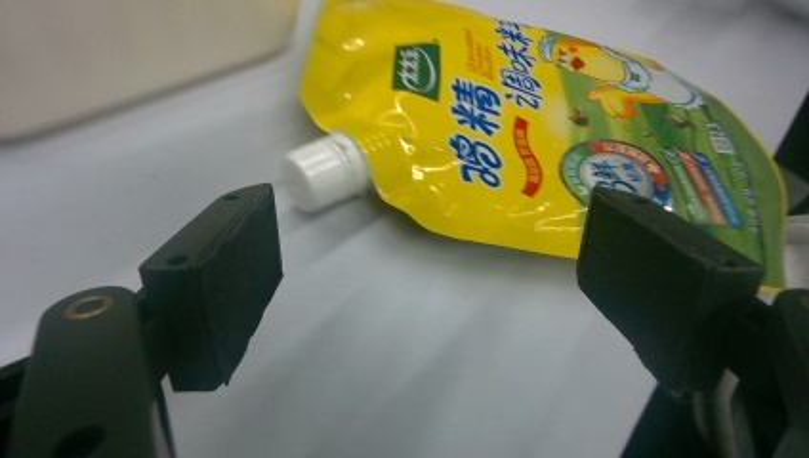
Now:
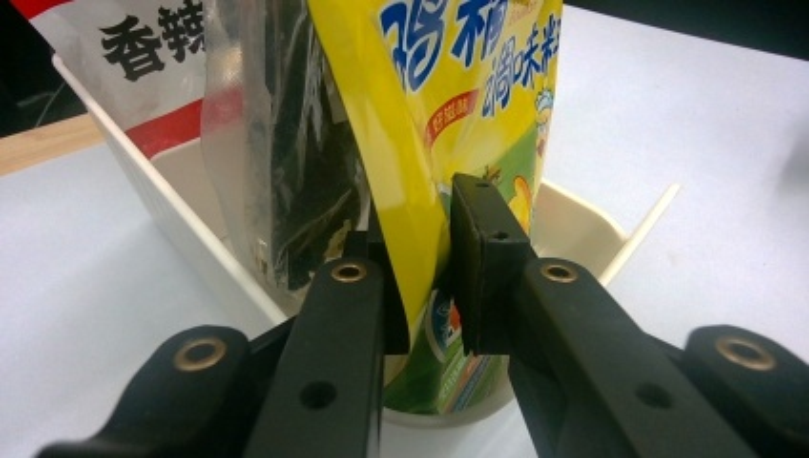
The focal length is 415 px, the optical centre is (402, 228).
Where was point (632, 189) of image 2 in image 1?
out of view
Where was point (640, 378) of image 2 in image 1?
on the gripper
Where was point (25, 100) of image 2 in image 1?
out of view
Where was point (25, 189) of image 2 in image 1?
out of view
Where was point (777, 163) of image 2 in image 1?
out of view
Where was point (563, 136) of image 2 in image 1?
out of view
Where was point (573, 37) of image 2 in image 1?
out of view
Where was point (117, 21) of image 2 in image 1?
out of view
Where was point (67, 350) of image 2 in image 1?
out of view
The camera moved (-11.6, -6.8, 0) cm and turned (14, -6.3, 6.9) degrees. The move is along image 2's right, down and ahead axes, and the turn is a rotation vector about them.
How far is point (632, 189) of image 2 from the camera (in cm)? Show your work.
Match in image 1: out of view, so can't triangulate
Estimated depth ≈ 28.1 cm
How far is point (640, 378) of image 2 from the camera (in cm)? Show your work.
Match in image 1: it moves with the camera, so can't triangulate
Estimated depth ≈ 5.3 cm
